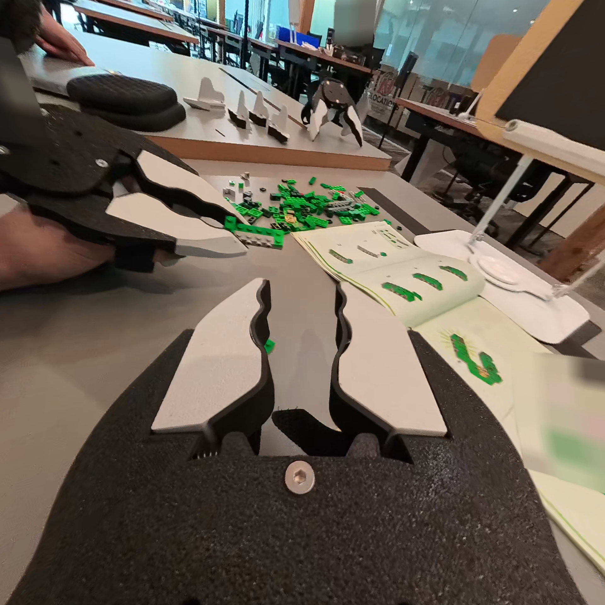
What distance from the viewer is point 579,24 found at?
276 mm

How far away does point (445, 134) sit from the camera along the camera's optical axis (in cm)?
163.4

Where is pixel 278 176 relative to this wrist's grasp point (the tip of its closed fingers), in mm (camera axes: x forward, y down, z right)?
(333, -227, -46)

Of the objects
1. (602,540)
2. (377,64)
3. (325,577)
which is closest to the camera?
(325,577)

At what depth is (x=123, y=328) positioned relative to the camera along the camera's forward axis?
0.20 metres

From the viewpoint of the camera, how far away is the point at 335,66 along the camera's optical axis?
2.64 metres

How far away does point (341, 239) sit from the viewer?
14.14 inches

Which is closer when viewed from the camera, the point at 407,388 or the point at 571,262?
the point at 407,388

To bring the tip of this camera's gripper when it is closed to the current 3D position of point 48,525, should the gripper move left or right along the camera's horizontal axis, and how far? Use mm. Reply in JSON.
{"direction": "left", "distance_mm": 46}

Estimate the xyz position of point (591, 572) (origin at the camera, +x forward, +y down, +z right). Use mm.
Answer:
(151, 160, 172)

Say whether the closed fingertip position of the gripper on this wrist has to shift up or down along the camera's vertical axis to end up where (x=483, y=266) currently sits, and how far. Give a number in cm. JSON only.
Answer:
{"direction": "up", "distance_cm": 4.4}

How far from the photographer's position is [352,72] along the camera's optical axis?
2.65 meters

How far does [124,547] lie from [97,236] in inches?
6.42

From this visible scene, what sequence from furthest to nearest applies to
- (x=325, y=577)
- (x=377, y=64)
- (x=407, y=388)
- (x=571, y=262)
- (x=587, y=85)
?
1. (x=377, y=64)
2. (x=571, y=262)
3. (x=587, y=85)
4. (x=407, y=388)
5. (x=325, y=577)

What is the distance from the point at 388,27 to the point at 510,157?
4.74 meters

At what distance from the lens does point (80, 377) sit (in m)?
0.17

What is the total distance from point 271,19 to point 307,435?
691.9 centimetres

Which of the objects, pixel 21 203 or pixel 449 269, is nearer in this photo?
pixel 21 203

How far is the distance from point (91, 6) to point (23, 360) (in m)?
3.02

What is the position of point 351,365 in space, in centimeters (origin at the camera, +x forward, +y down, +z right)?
(7.9, 1.9, 1.5)

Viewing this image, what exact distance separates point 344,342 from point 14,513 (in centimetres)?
17.4

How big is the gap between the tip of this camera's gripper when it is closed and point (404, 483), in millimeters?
106

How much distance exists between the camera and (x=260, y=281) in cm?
12.3

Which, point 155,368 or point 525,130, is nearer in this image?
point 155,368

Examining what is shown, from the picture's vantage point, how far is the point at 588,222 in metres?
1.70

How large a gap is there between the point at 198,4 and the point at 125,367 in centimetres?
716.4

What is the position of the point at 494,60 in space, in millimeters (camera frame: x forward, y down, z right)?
(1377, -1312, 1040)
